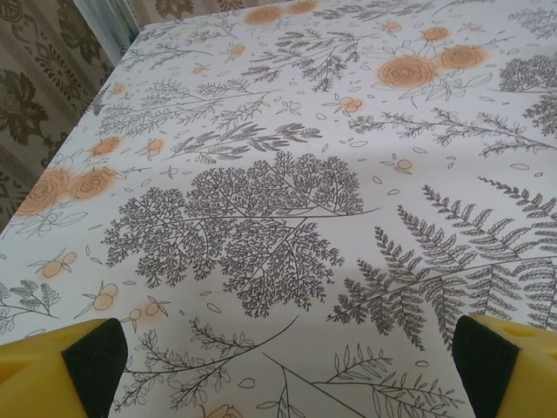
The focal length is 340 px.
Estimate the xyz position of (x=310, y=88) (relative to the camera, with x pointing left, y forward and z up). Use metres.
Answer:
(-0.022, 0.259, 0.093)

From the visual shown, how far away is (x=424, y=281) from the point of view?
0.154 meters

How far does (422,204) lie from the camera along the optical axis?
0.586ft

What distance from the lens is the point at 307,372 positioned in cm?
14.0

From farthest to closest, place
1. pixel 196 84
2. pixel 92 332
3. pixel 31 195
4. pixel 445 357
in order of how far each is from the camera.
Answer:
pixel 196 84 → pixel 31 195 → pixel 445 357 → pixel 92 332

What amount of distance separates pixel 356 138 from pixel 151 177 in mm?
140

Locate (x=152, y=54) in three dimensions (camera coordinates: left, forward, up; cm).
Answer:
(13.3, 34.7, 16.0)

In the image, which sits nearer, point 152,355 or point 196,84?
point 152,355

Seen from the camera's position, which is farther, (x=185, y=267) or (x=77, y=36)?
(x=77, y=36)

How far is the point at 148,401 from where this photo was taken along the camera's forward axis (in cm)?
14.6

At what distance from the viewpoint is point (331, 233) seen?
0.586 ft

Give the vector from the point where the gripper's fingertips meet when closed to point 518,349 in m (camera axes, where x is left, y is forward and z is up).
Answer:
(-0.047, -0.024, 0.005)

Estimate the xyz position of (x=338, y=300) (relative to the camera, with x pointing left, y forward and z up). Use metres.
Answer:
(-0.026, 0.156, -0.042)

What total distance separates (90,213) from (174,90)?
0.135 meters

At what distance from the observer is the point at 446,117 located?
21.2cm

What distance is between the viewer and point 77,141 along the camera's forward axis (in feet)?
0.913

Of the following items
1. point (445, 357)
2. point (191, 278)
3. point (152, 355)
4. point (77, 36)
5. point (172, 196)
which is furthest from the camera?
point (77, 36)

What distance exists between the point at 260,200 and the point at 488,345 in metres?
0.142

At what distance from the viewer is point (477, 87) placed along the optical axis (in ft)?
0.736

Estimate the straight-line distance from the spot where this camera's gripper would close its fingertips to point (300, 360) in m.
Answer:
0.059

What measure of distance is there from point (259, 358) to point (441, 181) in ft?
0.431

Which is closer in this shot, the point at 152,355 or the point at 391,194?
the point at 152,355

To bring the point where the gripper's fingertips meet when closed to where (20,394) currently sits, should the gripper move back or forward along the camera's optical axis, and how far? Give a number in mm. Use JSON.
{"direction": "back", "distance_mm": 34}

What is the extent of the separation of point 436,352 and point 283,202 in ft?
0.350

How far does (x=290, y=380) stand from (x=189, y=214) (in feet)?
0.366

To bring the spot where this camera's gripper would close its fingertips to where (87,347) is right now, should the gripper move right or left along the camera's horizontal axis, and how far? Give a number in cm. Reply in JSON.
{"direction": "left", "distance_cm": 4.7}

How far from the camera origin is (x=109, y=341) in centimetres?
8.7
